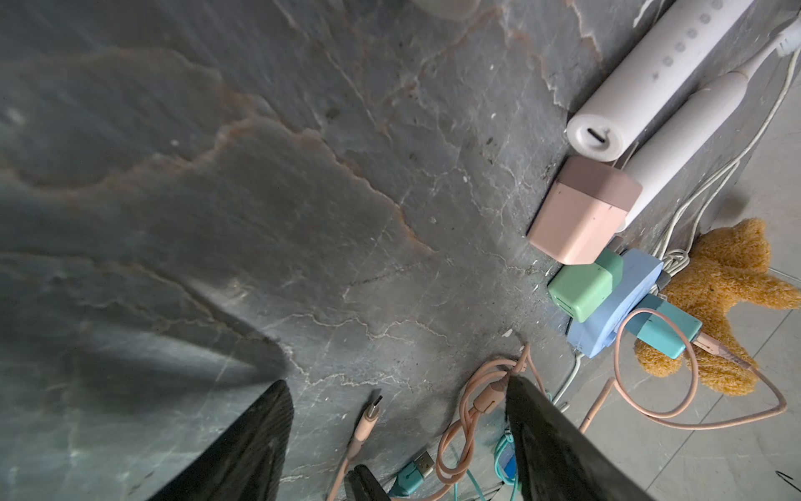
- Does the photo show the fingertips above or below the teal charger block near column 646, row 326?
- below
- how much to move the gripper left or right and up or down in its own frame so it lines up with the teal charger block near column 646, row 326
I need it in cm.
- right by 24.7 centimetres, down by 11.1 centimetres
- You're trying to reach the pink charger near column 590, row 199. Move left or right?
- right
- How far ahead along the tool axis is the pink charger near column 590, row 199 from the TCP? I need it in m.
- 0.060 metres
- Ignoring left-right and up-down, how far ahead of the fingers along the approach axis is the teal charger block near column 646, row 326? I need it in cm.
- 15.1 centimetres
